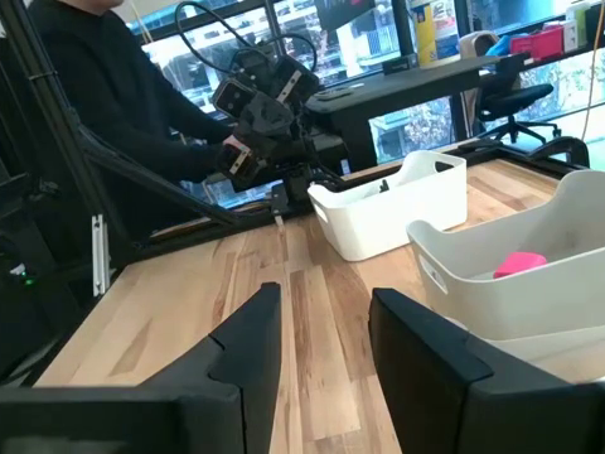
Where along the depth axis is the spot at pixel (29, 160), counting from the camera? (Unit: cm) 248.6
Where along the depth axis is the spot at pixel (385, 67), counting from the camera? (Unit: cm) 143.9
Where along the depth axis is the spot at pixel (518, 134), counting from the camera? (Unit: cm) 376.7
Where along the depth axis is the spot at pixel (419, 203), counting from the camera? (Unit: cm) 52.6
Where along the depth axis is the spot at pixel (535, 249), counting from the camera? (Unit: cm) 42.7
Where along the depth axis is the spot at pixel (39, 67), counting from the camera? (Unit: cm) 66.0
